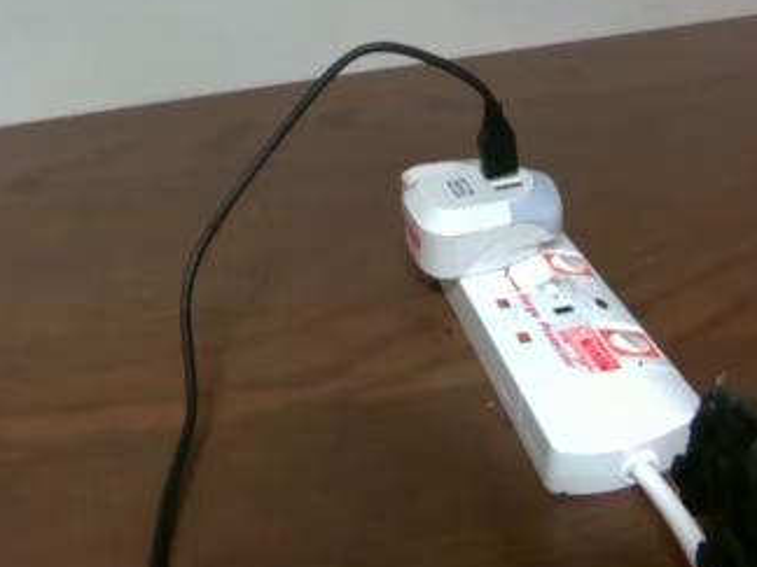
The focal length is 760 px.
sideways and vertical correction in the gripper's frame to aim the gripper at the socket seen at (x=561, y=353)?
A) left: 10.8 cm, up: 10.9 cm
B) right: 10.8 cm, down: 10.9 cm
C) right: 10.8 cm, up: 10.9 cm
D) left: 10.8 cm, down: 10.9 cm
B
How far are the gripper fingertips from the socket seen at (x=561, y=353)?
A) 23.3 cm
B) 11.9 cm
A
